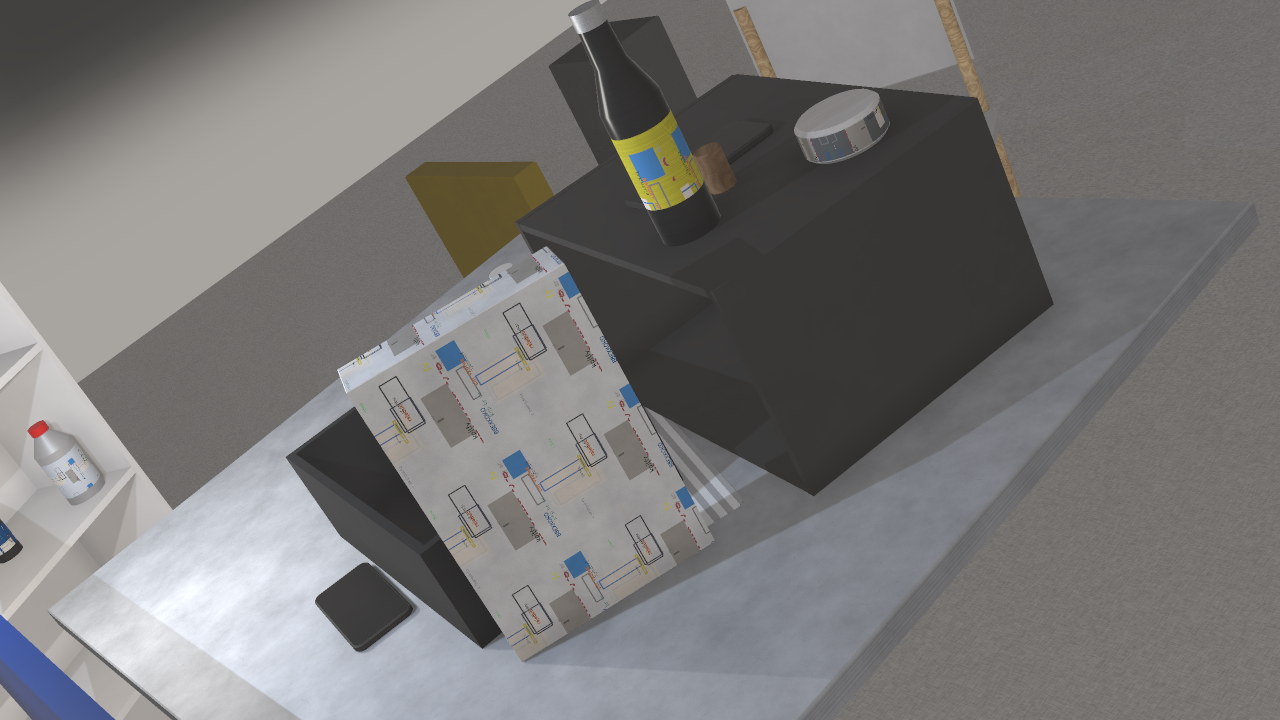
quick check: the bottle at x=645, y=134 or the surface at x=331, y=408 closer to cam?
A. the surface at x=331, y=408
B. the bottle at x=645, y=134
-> B.
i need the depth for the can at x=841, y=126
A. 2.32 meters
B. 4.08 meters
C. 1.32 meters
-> C.
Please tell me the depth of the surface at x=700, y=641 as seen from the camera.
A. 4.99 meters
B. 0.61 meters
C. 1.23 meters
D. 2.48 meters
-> C.
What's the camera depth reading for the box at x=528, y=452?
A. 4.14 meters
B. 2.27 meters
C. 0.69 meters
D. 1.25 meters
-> D.
